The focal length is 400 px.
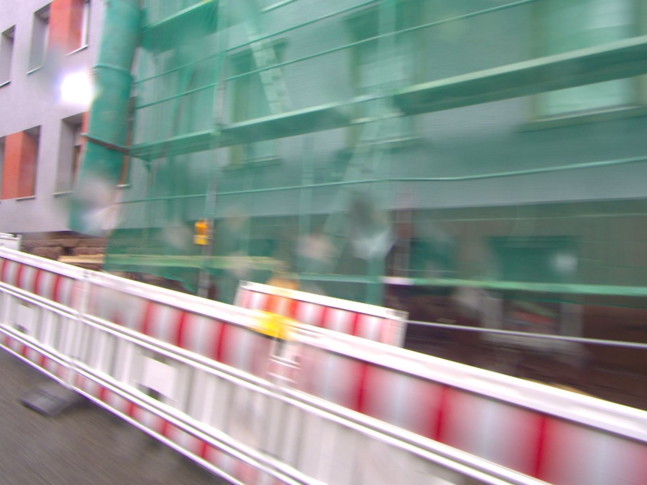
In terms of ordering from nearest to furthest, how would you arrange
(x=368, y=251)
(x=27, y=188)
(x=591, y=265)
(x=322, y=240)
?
1. (x=591, y=265)
2. (x=368, y=251)
3. (x=322, y=240)
4. (x=27, y=188)

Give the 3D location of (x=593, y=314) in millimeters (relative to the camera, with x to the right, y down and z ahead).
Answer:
(2719, 696, 3955)

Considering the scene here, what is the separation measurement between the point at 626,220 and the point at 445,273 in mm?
1916

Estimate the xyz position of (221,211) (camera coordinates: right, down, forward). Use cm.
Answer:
(-177, -51, 696)

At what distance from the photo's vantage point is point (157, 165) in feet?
25.4

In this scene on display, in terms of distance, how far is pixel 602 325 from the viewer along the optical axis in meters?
3.91

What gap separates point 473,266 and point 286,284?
2.82 metres

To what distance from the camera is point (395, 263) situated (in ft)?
17.8

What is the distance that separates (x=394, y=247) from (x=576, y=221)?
7.00ft

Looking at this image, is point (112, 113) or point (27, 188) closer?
point (112, 113)

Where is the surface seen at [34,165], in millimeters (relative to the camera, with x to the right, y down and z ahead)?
(-7907, -2009, 11126)

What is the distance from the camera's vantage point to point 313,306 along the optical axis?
14.6 ft

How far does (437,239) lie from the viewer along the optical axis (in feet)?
13.7

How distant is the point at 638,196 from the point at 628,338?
133 centimetres

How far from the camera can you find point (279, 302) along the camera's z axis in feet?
15.4

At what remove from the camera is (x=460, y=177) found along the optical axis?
4.80 meters

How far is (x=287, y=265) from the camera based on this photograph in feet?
18.2

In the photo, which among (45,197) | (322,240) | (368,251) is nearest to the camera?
(368,251)

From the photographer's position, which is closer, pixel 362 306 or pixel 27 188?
pixel 362 306

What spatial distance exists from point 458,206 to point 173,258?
4330 mm

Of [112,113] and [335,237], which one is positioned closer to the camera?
[335,237]

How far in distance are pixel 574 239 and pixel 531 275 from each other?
2.06ft

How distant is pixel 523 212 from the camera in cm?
415
